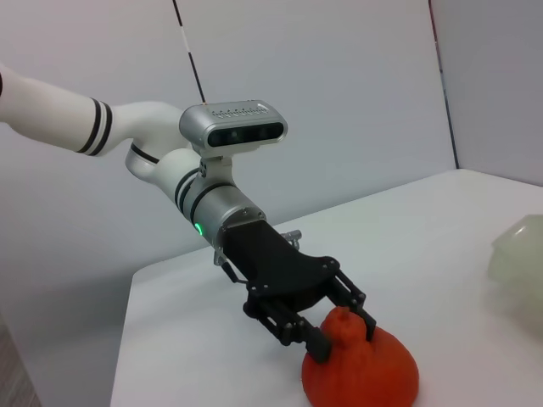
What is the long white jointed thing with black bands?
A robot arm
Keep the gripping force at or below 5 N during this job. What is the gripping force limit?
The gripping force limit is 5 N.
Is the point at <387, 253> less than 50 cm out from the lens? Answer yes or no.
no
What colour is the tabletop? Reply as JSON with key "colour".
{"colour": "white"}
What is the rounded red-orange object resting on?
The rounded red-orange object is on the white table.
